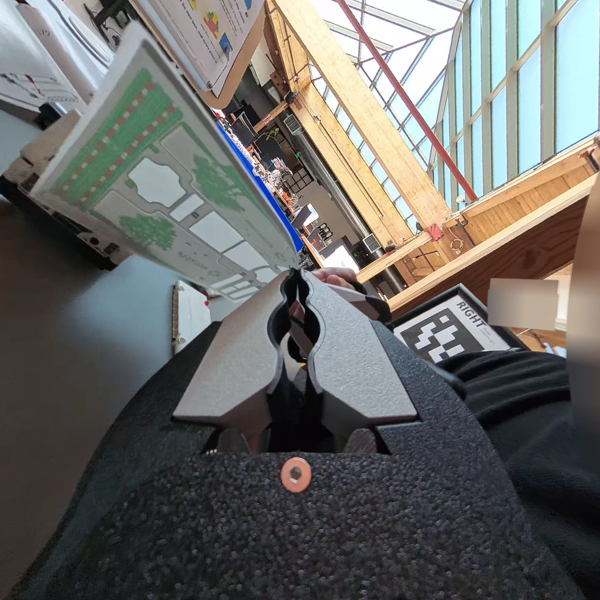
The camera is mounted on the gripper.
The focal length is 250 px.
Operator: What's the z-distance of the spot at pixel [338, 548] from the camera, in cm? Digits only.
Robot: 4.1
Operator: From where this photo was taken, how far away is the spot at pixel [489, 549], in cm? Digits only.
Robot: 4.1
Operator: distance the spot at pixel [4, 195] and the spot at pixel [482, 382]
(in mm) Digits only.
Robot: 443
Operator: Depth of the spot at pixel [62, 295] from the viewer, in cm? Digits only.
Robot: 15.2
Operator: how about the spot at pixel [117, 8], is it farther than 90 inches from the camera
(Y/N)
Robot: Y
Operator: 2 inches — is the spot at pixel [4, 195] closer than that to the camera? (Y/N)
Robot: N
